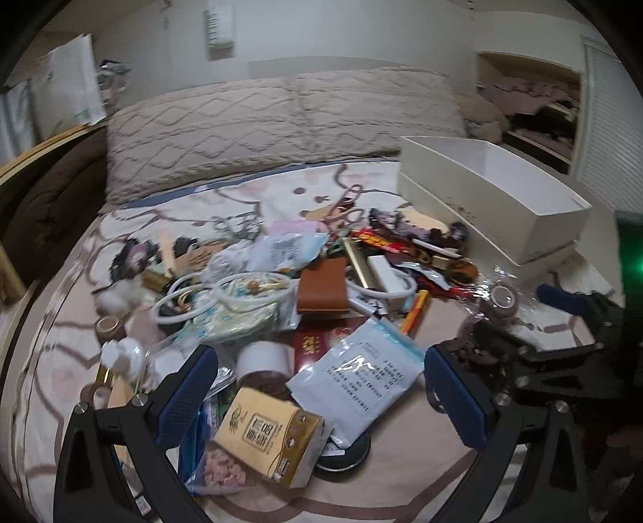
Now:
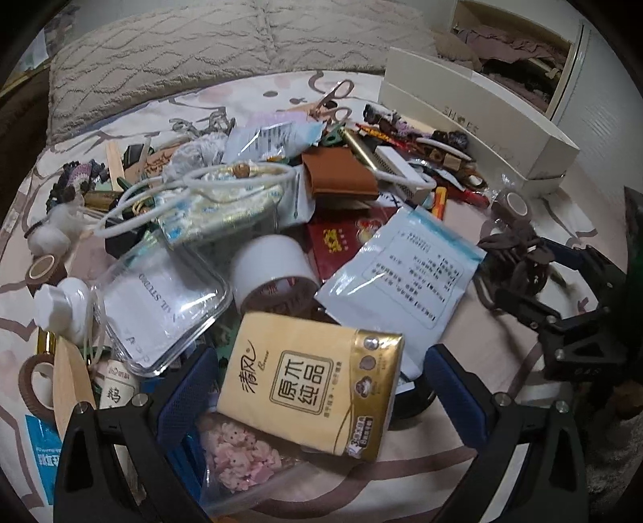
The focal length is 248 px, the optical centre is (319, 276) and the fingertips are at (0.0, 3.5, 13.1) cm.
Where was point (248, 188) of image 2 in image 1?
[254, 304]
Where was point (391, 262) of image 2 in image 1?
[343, 365]
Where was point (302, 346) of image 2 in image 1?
[265, 412]
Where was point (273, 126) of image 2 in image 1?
[287, 238]
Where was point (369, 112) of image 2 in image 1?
[373, 216]
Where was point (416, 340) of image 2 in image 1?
[349, 422]
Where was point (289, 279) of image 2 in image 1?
[269, 371]
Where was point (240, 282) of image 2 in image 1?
[241, 368]
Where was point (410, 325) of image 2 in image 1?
[345, 411]
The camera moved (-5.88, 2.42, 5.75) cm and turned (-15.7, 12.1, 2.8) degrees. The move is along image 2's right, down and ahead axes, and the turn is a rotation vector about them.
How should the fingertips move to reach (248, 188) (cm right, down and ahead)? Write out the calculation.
Same point in image 1: (254, 304)
Lens distortion: small
With the camera's turn undone = (254, 304) rotated by (15.7, -12.1, -2.8) degrees = (193, 240)
Shift in x = 193 - 248 = -55 px
Pixels from centre = 193 - 319 = -126 px
Depth = (focal length × move right - pixels from centre × move ahead) / shift = (248 × (-5.88) - (-126) × 5.75) / (-55) = (-1458.24 - (-724.5)) / (-55) = -733.74 / (-55) = 13.3 cm
Right of the camera ≈ -4.1 cm
Down from the camera ≈ -5.1 cm
Offset = (right, down, depth) - fingertips = (-4.1, -5.1, 13.3) - (0.0, 3.5, 13.1) = (-4.1, -8.6, 0.2) cm
Between the fingers? no
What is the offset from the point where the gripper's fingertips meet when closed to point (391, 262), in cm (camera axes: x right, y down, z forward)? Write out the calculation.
Same point in image 1: (343, 365)
Lens distortion: small
With the camera's turn undone = (343, 365) rotated by (15.7, -12.1, -2.8) degrees = (293, 293)
Shift in x = 293 - 391 = -98 px
Pixels from centre = 293 - 319 = -26 px
Depth = (focal length × move right - pixels from centre × move ahead) / shift = (248 × (-5.88) - (-26) × 5.75) / (-98) = (-1458.24 - (-149.5)) / (-98) = -1308.74 / (-98) = 13.4 cm
Right of the camera = (x - centre x) × depth / focal length = (391 - 319) × 13.4 / 248 = 3.9 cm
Down from the camera = (y - centre y) × depth / focal length = (262 - 276) × 13.4 / 248 = -0.8 cm
Offset = (right, down, depth) - fingertips = (3.9, -0.8, 13.4) - (0.0, 3.5, 13.1) = (3.9, -4.3, 0.3) cm
Between the fingers? no
